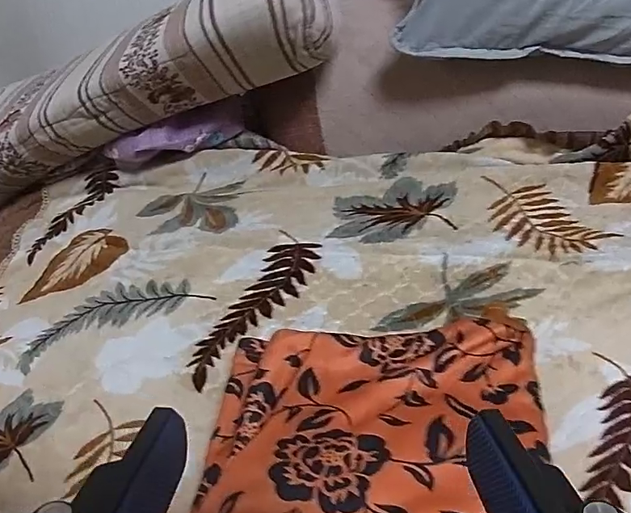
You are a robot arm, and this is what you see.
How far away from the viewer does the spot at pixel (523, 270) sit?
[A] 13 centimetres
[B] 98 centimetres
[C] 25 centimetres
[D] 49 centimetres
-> D
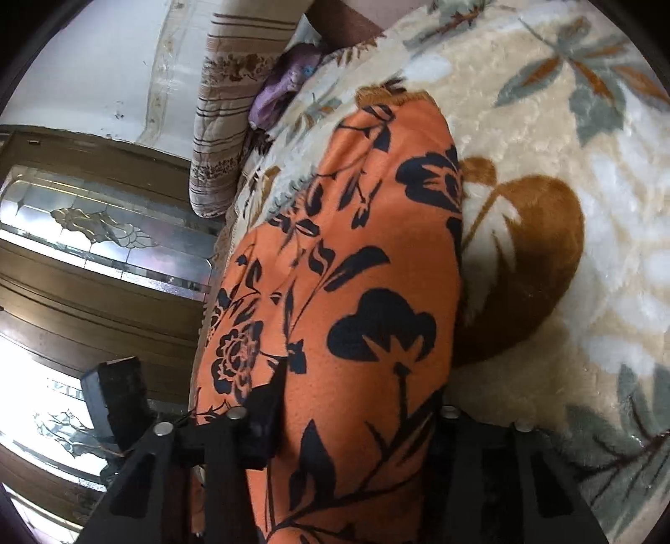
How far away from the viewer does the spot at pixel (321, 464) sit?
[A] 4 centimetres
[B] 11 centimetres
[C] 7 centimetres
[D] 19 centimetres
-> C
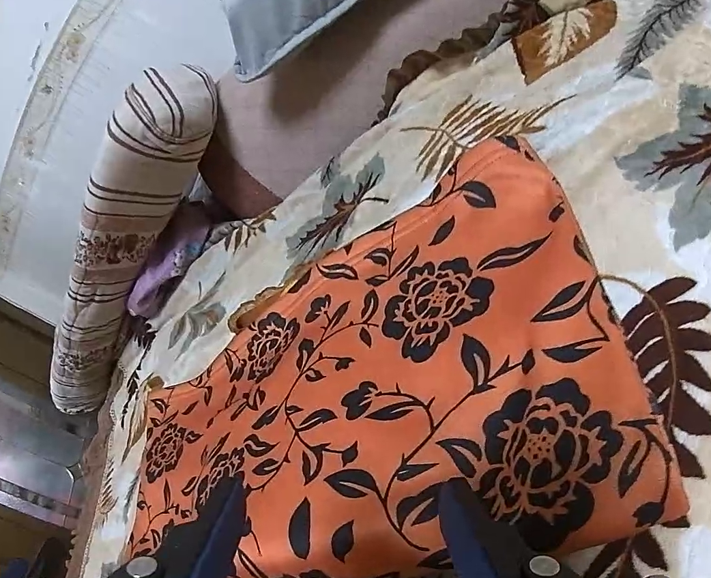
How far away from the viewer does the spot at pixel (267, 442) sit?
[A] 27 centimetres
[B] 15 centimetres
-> A
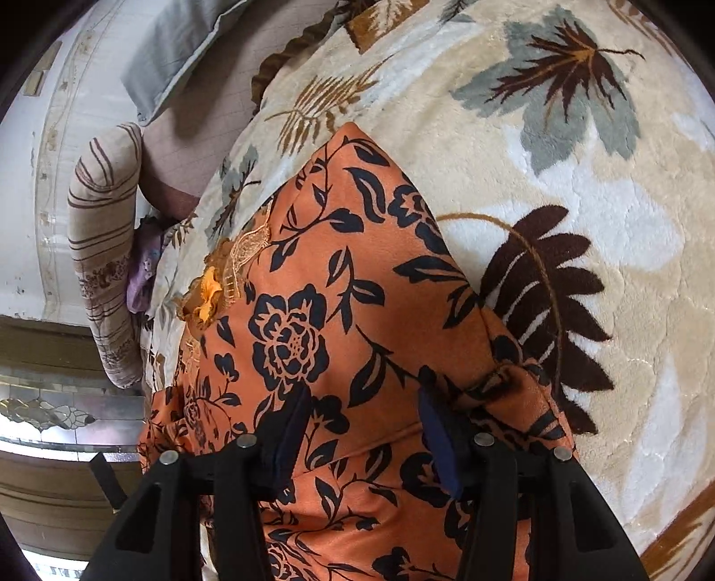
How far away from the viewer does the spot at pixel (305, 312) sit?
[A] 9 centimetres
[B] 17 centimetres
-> B
